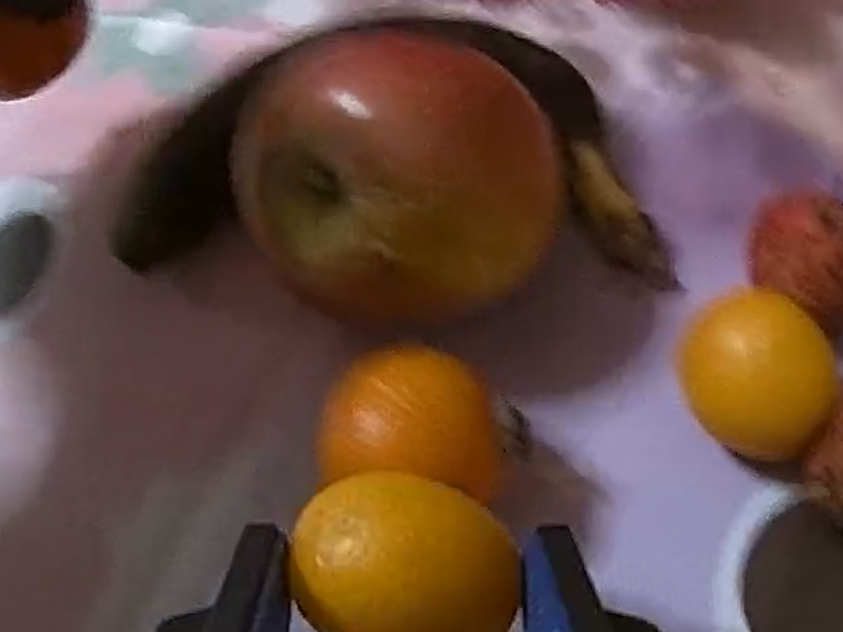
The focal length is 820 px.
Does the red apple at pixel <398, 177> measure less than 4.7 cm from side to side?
nope
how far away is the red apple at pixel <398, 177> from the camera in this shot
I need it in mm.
153 mm
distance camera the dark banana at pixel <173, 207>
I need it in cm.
21.0 cm
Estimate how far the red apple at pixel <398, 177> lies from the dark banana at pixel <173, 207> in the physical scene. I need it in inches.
3.3 in
